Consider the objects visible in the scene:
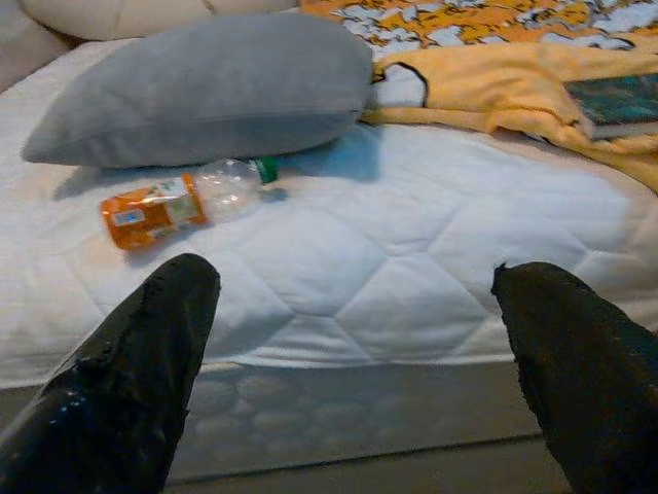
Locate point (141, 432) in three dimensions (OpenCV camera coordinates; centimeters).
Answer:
(-2.8, 2.8, 6.2)

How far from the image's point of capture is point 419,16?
871 millimetres

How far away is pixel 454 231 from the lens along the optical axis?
0.383 m

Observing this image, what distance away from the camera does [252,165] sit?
1.392 ft

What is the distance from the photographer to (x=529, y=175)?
41.5cm

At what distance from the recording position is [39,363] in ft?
1.275

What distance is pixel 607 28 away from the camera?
659mm

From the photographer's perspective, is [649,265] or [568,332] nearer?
[568,332]

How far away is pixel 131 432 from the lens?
0.197 ft

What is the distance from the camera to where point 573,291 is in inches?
3.04

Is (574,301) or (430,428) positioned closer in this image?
(574,301)

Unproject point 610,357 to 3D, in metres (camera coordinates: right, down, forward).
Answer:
(0.043, 0.017, 0.064)

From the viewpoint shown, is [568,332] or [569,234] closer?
[568,332]

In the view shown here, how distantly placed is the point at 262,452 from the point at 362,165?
0.351 metres

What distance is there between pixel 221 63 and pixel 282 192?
150 mm

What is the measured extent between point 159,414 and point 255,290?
0.311 m

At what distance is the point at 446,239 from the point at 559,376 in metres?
0.313

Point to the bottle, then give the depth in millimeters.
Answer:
(185, 204), 388 millimeters
